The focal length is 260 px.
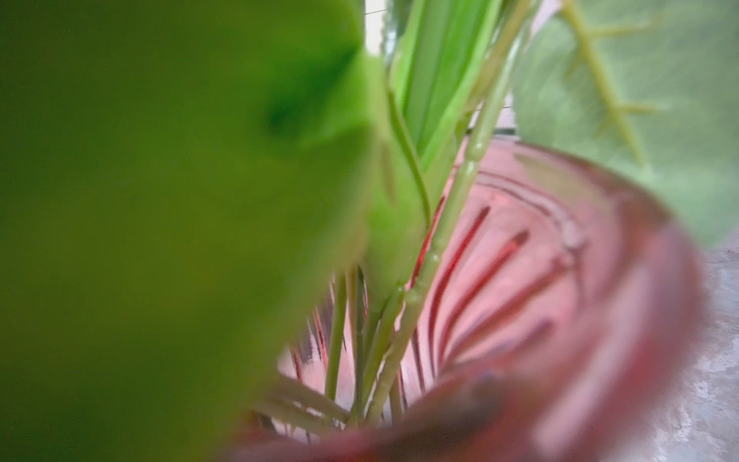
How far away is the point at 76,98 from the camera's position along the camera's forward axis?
1.32 inches

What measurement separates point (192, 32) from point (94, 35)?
0.038ft

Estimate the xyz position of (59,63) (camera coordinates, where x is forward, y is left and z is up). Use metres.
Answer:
(0.032, 0.038, 0.020)

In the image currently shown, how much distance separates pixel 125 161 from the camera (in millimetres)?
37

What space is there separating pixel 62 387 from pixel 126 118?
3.4 cm

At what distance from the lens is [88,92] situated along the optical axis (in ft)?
0.11

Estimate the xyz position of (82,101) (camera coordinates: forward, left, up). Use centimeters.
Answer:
(3.4, 3.7, 1.7)

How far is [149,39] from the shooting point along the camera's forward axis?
37 mm

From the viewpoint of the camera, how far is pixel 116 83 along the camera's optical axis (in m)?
0.04

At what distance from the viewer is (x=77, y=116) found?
3.4 cm

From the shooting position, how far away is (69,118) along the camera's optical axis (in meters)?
0.03

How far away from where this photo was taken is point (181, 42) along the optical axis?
3.8cm

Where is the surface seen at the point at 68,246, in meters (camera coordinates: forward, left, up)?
(0.034, 0.039, -0.001)

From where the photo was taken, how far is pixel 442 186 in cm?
7.0

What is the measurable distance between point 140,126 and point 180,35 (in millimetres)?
14

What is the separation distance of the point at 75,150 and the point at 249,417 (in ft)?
0.15
